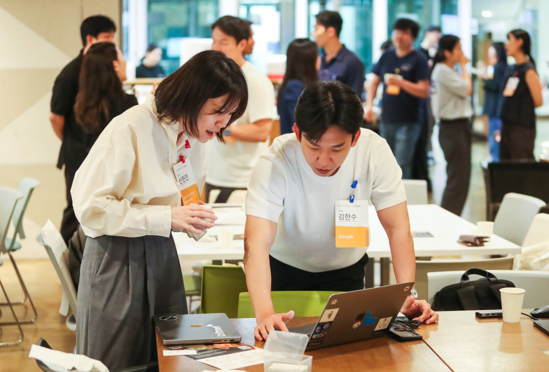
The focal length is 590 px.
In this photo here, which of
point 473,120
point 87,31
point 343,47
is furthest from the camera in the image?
point 473,120

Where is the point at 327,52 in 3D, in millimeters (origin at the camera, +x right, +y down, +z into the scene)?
(434, -1097, 4871)

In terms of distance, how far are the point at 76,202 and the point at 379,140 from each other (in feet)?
3.11

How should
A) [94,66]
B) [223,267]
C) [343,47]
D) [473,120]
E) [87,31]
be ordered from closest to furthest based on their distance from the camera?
[223,267] < [94,66] < [87,31] < [343,47] < [473,120]

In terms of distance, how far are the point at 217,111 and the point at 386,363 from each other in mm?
841

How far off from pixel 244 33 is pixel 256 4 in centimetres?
853

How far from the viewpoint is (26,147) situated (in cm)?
494

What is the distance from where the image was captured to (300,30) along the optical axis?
12016mm

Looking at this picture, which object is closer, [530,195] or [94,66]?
[94,66]

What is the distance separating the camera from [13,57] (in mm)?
4855

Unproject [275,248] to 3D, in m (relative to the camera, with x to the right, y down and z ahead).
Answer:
(0.00, 0.21, 2.00)

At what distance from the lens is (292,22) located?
39.3ft

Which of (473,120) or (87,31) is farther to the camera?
(473,120)

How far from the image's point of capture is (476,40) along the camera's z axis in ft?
42.1

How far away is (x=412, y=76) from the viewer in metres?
5.44

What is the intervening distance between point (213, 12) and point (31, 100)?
7.23m

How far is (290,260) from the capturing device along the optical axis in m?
2.01

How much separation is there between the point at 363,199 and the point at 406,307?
1.19 ft

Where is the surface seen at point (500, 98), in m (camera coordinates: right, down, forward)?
(2.35, -0.91, 6.15)

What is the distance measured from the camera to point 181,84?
1.69 meters

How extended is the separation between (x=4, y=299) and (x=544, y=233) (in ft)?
11.6

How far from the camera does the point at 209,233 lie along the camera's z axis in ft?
9.64

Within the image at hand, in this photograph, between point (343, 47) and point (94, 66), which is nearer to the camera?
point (94, 66)
